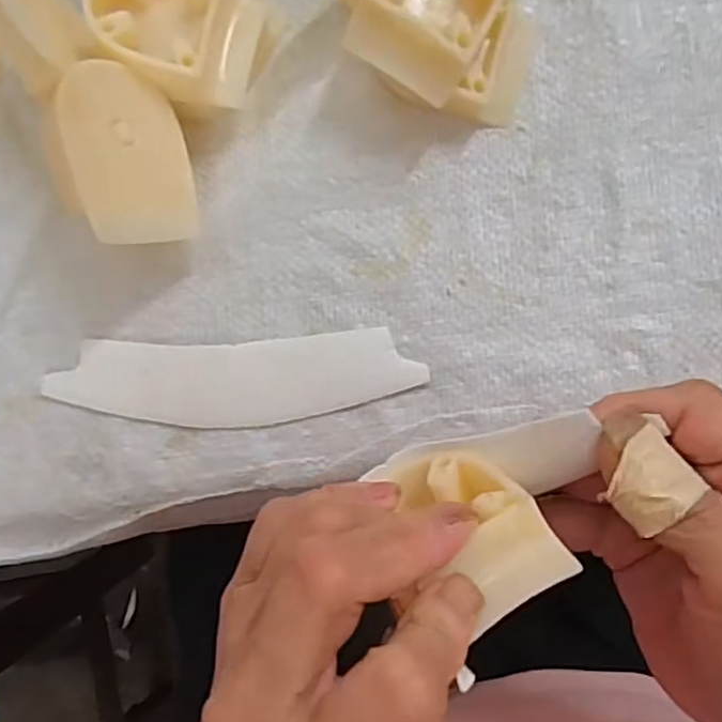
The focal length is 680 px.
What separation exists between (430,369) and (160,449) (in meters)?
0.119

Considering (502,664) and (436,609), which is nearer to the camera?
(436,609)

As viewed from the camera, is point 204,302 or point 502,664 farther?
point 502,664

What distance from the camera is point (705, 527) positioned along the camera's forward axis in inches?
6.71

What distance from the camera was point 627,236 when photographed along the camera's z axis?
0.935ft

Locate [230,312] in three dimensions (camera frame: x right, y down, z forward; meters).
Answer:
(-0.055, -0.019, 0.296)

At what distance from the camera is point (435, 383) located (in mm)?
285

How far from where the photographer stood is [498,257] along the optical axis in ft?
0.947

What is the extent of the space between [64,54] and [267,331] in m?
0.128

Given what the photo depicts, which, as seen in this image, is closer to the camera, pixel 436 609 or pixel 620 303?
pixel 436 609

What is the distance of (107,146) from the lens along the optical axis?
25.8 centimetres

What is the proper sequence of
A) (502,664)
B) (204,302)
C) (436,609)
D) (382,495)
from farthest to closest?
1. (502,664)
2. (204,302)
3. (382,495)
4. (436,609)

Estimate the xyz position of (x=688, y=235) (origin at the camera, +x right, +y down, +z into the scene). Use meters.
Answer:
(0.135, -0.051, 0.284)

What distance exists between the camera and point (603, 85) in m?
0.292

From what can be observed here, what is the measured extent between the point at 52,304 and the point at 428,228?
0.534 feet

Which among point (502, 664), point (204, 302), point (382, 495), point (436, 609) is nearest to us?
point (436, 609)

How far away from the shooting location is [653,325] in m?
0.281

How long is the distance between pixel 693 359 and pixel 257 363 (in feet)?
0.593

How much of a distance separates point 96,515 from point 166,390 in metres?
0.063

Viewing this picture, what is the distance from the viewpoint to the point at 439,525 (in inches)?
6.47

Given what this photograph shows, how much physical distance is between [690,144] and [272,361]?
0.195 metres

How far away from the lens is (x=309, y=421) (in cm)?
28.9

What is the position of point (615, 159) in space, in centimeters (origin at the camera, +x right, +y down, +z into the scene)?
(10.6, -8.2, 28.9)
